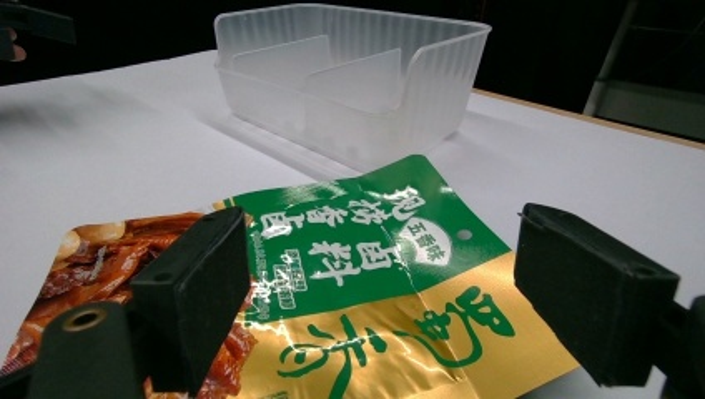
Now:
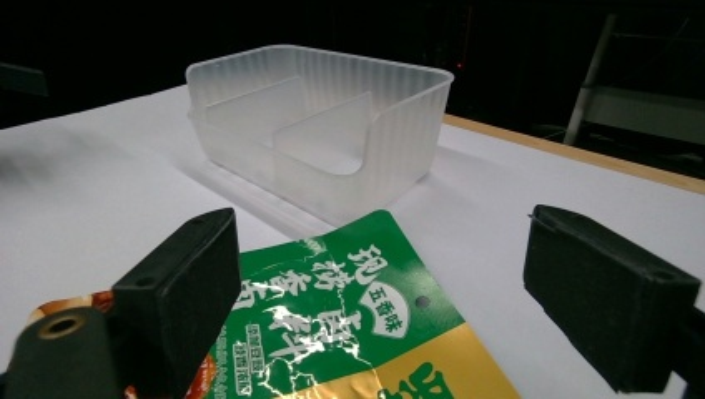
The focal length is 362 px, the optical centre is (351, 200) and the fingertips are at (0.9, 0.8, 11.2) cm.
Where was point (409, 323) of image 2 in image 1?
[453, 252]
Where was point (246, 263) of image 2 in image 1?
[280, 198]
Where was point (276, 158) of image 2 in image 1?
[308, 102]
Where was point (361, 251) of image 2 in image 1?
[397, 192]
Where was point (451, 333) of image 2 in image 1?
[497, 260]
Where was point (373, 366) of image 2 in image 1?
[417, 291]
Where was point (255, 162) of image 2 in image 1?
[284, 110]
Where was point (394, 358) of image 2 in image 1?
[439, 283]
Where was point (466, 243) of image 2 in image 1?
[500, 193]
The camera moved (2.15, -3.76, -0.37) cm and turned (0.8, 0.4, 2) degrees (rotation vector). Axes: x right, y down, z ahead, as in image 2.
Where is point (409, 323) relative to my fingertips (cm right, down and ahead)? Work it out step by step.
Same point in image 1: (453, 252)
Lens distortion: small
With the camera's turn undone = (453, 252) rotated by (-0.8, -0.4, -2) degrees = (452, 254)
Shift in y = 254 - 323 = -69 px
Pixels from centre = 254 - 200 = 54 px
Depth = (focal length * move down - pixels from centre * move ahead) / shift = (362 * (-3.76) - 54 * (-0.37)) / (-69) = (-1361.12 - (-19.98)) / (-69) = -1341.14 / (-69) = 19.4 cm
Right of the camera = (x - centre x) * depth / focal length = (409 - 351) * 19.4 / 362 = 3.1 cm
Down from the camera = (y - centre y) * depth / focal length = (323 - 200) * 19.4 / 362 = 6.6 cm
From the fingertips = (right, down, depth) - fingertips = (3.1, 6.6, 19.4) - (0.9, 0.8, 11.2) = (2.2, 5.8, 8.2) cm
Is that point where the fingertips would close? no
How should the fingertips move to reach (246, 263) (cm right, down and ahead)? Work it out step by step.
Same point in image 1: (280, 198)
Lens distortion: small
With the camera's turn undone = (280, 198) rotated by (-0.8, -0.4, -2) degrees = (277, 206)
Shift in y = 206 - 263 = -57 px
Pixels from centre = 206 - 200 = 6 px
Depth = (focal length * move down - pixels from centre * move ahead) / shift = (362 * (-3.76) - 6 * (-0.37)) / (-57) = (-1361.12 - (-2.22)) / (-57) = -1358.9 / (-57) = 23.8 cm
Right of the camera = (x - centre x) * depth / focal length = (246 - 351) * 23.8 / 362 = -6.9 cm
Down from the camera = (y - centre y) * depth / focal length = (263 - 200) * 23.8 / 362 = 4.1 cm
From the fingertips = (right, down, depth) - fingertips = (-6.9, 4.1, 23.8) - (0.9, 0.8, 11.2) = (-7.8, 3.3, 12.6) cm
Is that point where the fingertips would close? no
